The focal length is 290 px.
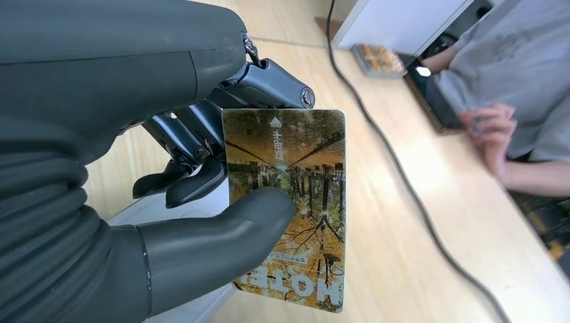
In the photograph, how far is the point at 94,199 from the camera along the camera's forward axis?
18.8cm

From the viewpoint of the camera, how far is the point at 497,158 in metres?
0.479

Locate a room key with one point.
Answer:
(312, 222)
